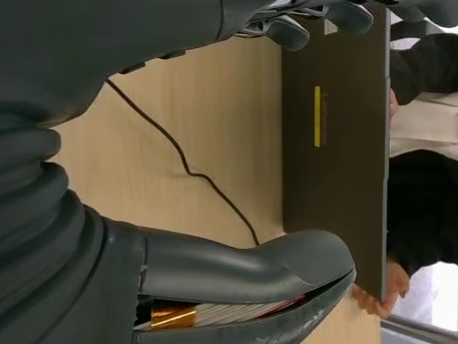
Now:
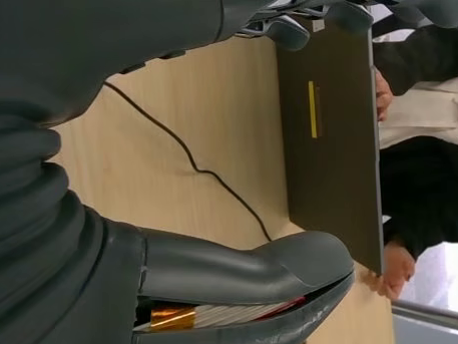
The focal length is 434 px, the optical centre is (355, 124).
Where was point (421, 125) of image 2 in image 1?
[423, 138]
